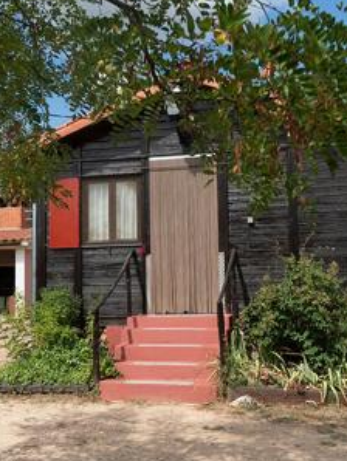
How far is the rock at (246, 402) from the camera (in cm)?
665.6
